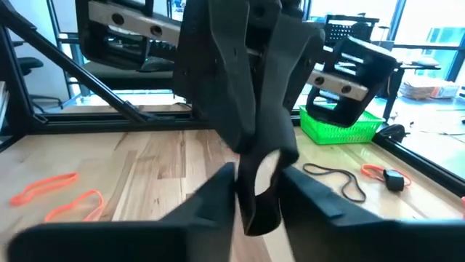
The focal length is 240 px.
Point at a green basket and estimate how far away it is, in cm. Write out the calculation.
Position in the image: (327, 134)
Edges: (301, 124), (375, 131)
Apparent size = sqrt((375 - 301)^2 + (131 - 124)^2) = 74 px
Physical size: about 15.4 cm
Distance from the camera = focal length * physical size / apparent size = 240 * 15.4 / 74 = 49.9 cm
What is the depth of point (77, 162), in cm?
39.1
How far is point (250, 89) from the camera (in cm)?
8.9
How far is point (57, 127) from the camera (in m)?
0.483
